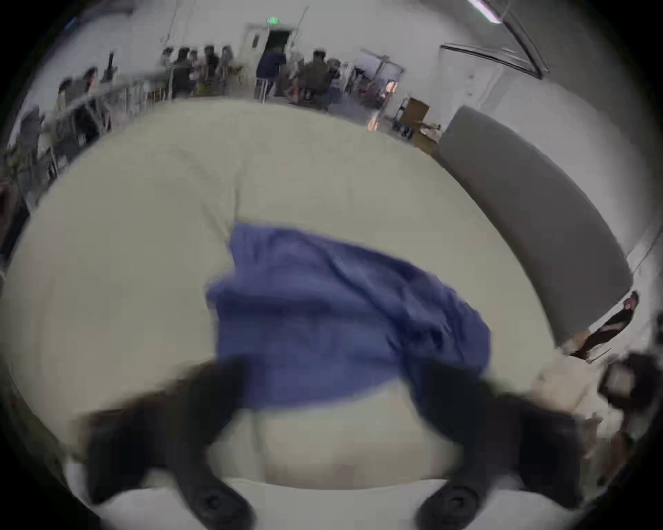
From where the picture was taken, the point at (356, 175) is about 21.0 inches away.
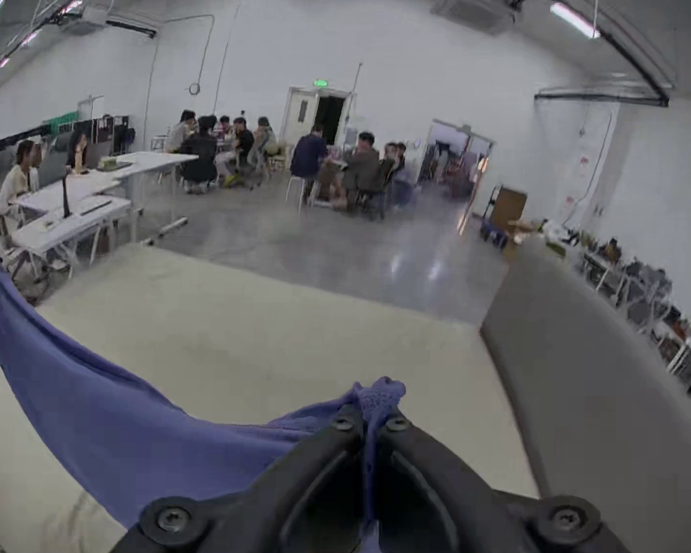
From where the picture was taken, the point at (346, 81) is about 213.7 inches away.
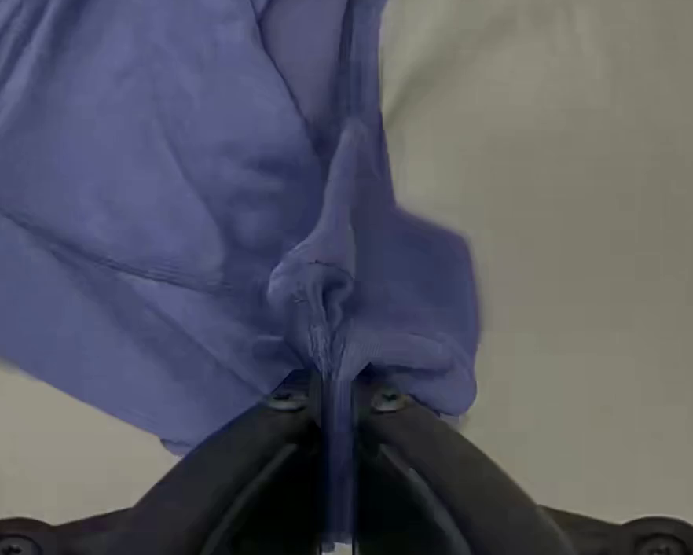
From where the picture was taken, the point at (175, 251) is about 7.7 inches away.
